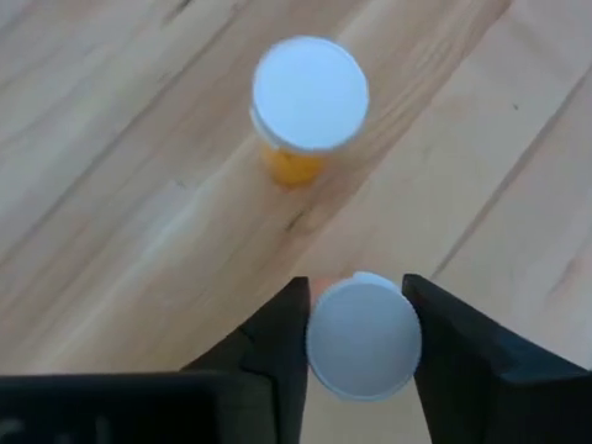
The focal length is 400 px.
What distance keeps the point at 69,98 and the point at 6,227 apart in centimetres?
4.9

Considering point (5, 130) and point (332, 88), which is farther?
point (5, 130)

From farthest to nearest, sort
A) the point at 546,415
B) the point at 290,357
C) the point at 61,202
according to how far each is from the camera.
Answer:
the point at 61,202 > the point at 290,357 > the point at 546,415

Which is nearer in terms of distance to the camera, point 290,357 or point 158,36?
point 290,357

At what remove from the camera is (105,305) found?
139 millimetres

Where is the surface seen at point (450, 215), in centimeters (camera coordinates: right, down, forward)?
(6.0, -0.3, 15.3)

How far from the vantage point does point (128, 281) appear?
14.0cm

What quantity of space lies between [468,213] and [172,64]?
0.409 ft

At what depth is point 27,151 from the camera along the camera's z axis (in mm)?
140

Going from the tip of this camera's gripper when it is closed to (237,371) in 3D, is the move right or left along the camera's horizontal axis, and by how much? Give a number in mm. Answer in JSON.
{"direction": "left", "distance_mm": 25}

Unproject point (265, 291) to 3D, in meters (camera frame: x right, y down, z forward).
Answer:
(-0.011, 0.025, 0.144)

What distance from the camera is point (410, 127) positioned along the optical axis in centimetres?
15.4

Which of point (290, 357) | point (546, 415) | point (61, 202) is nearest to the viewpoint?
point (546, 415)

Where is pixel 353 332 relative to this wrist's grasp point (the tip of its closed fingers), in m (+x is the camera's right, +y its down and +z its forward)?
(-0.004, 0.003, -0.026)

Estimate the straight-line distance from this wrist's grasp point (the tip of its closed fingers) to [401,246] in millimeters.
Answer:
49

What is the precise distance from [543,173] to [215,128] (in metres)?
0.13

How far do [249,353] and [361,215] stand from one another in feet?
0.31

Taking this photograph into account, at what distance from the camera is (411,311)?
0.08m

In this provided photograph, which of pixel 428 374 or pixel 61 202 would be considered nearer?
pixel 428 374

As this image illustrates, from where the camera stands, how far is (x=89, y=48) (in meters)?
0.14

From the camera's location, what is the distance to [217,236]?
0.472ft

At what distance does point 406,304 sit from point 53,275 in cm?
11.8

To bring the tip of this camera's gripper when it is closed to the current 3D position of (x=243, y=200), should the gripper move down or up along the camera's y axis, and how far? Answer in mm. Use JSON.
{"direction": "up", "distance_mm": 28}

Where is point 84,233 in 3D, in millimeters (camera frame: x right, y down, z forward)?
(-72, 4, 140)

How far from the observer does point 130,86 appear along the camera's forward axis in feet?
0.48

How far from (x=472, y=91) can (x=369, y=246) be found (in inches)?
3.00

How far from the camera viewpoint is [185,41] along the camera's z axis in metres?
0.15
